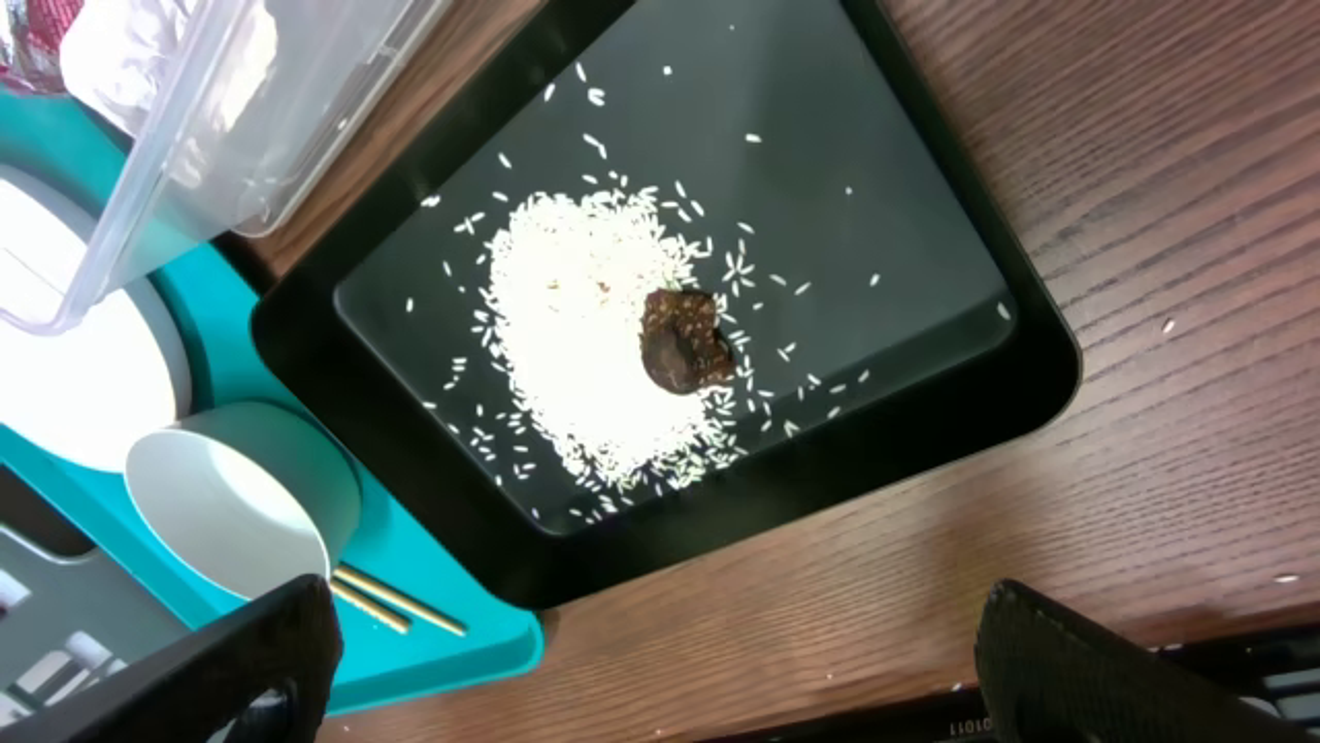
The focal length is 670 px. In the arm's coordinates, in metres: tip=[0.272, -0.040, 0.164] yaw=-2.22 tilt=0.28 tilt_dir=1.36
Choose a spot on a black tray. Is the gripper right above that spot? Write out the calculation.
Black tray: pixel (974, 370)
Spot straight below the gripper: (779, 223)
Offset right in the picture ≈ 0.075 m
Offset up in the picture ≈ -0.047 m
Picture right, in the arm's axes = (cos(yaw), sin(yaw)) = (cos(-2.22), sin(-2.22)) = (-0.605, -0.797)
Picture up, in the arm's axes = (-sin(yaw), cos(yaw)) = (0.797, -0.605)
Move = offset right * picture right + offset up * picture up = 0.075 * (-0.605, -0.797) + (-0.047) * (0.797, -0.605) = (-0.083, -0.031) m
New position = tip + move = (0.272, -0.040) + (-0.083, -0.031) = (0.189, -0.071) m
Distance to move = sqrt((-0.083)^2 + (-0.031)^2) = 0.089 m
Lined up (within 0.02 m)? 0.089 >= 0.02, so no
